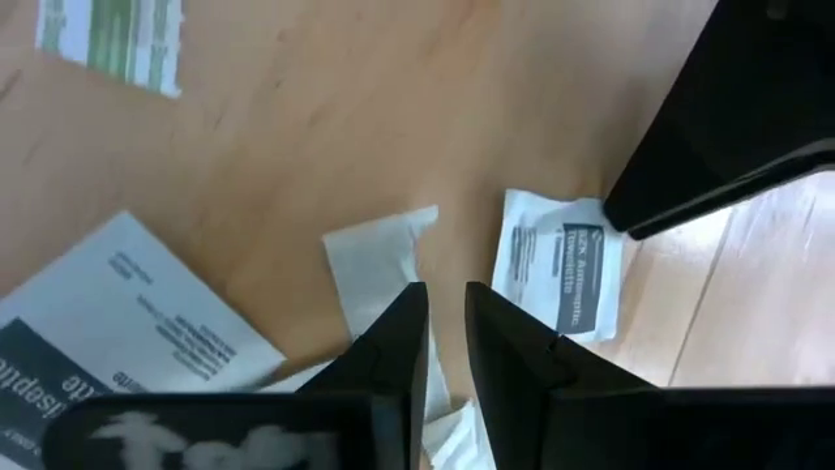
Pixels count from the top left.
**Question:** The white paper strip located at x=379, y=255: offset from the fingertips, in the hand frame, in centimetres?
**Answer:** left 2.0; up 1.1; forward 0.8

